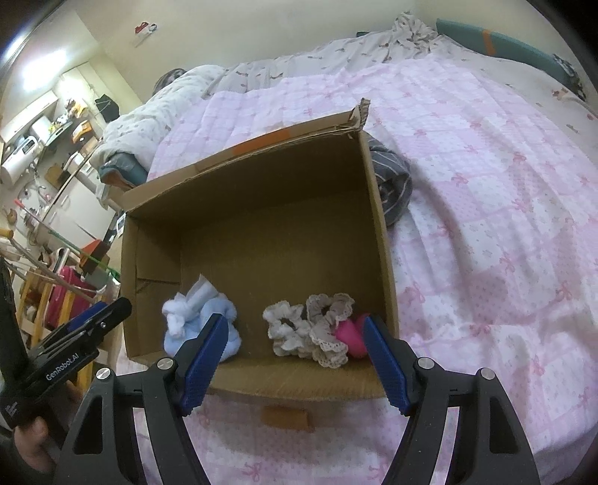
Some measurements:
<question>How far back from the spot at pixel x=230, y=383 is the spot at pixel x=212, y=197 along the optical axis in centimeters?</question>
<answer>6.4</answer>
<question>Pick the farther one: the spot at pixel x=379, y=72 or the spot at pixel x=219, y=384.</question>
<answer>spot at pixel x=379, y=72</answer>
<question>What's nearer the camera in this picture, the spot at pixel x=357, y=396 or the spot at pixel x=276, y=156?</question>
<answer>spot at pixel x=357, y=396</answer>
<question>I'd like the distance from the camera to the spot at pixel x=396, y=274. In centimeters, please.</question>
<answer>22.9</answer>
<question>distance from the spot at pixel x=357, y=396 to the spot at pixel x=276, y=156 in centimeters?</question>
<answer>18.4</answer>
